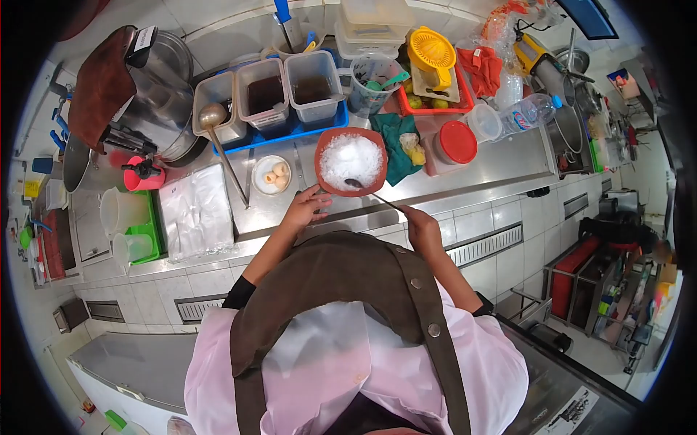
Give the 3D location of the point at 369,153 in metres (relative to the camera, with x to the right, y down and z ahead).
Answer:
(0.044, -0.159, 0.524)

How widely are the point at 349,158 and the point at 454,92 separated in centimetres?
37.4

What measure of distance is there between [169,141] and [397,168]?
58.7 cm

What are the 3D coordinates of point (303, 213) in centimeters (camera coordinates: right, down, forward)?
(-8.9, -1.1, 41.6)

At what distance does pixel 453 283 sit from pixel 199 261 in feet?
2.015

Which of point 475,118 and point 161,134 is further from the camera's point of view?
point 475,118

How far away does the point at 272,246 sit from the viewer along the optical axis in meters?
0.393

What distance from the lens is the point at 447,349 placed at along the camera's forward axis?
172 millimetres

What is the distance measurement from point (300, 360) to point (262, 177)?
0.468 meters

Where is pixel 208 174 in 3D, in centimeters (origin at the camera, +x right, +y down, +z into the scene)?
(-38.6, -12.3, 51.3)

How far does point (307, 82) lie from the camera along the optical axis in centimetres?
53.1

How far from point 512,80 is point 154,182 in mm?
1149

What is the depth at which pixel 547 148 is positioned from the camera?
26.04 inches

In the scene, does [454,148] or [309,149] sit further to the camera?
[309,149]

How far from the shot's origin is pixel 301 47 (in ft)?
1.438

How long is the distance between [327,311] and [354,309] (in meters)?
0.027

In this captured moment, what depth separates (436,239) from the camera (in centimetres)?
41.9

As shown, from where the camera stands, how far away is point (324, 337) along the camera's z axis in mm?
186

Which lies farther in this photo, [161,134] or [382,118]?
[382,118]

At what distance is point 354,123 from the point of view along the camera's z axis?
60.8 cm

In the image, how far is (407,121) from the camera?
569 millimetres
